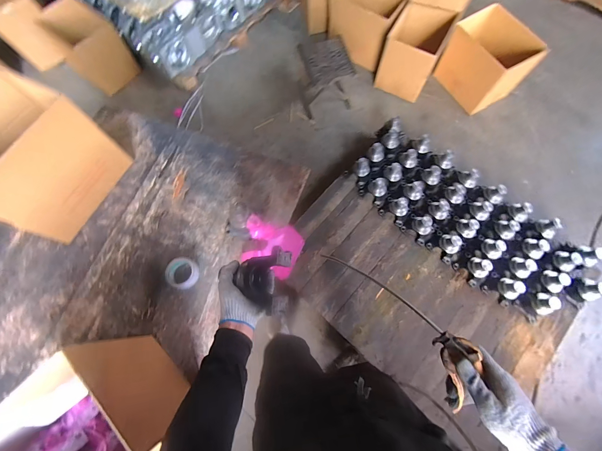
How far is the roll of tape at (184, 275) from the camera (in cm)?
96.3
